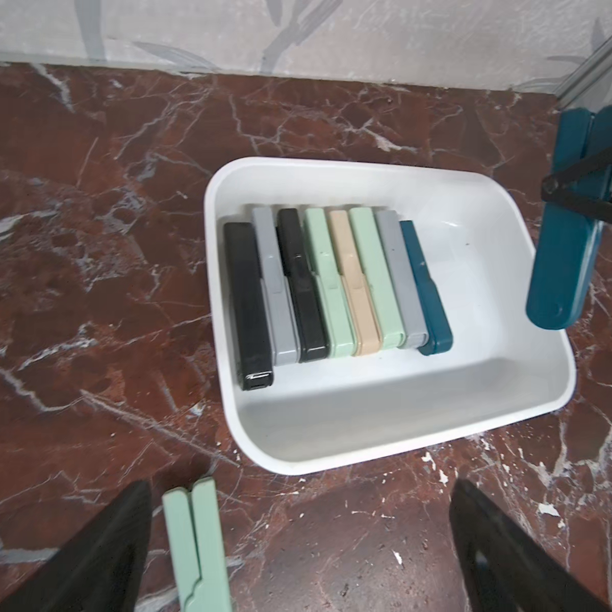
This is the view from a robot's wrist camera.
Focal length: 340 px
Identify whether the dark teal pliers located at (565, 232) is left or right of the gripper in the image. right
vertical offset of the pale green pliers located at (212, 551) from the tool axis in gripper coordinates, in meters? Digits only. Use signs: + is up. -0.173
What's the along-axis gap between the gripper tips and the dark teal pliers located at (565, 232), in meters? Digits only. 0.171
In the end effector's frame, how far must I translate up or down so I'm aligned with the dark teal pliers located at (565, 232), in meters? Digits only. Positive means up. 0.022
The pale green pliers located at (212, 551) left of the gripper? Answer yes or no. yes
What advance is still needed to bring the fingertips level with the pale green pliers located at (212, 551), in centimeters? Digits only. 8.3
